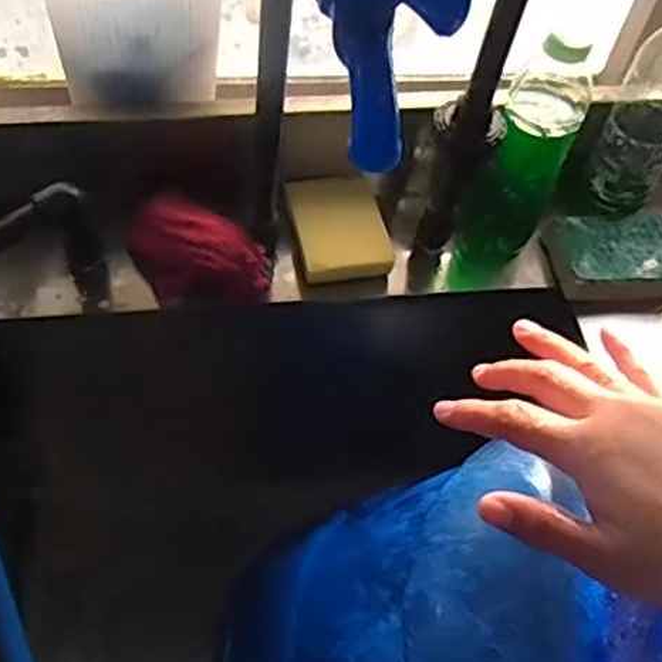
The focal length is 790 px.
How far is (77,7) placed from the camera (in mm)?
559

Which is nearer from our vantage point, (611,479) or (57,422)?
(611,479)

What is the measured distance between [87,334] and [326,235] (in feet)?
1.095

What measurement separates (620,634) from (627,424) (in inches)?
4.54

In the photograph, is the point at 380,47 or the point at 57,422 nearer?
the point at 380,47

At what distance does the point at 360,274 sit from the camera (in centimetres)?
67.9

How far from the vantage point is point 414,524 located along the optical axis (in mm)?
441

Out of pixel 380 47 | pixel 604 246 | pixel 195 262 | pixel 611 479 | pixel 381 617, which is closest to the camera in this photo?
pixel 380 47

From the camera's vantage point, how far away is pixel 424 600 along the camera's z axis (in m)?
0.389

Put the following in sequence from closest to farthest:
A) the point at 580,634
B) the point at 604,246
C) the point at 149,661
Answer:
the point at 580,634, the point at 604,246, the point at 149,661

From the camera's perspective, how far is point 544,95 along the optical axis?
0.622 meters

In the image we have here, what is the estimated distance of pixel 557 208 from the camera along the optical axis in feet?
2.516

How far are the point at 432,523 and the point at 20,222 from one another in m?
0.375

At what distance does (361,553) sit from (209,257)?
0.882ft

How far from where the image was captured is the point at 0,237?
0.571 metres

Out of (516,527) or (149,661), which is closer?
(516,527)

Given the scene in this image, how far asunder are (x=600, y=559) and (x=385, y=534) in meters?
0.156

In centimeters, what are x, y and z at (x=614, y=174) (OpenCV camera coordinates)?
(24.1, -13.5, 69.7)

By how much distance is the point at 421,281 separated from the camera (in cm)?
75.4

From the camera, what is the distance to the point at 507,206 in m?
0.682

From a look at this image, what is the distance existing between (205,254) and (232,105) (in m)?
0.126

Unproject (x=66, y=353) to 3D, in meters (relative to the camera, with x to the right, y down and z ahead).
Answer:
(-0.289, 0.024, 0.849)

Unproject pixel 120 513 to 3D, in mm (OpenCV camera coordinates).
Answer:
(-233, 201, 862)
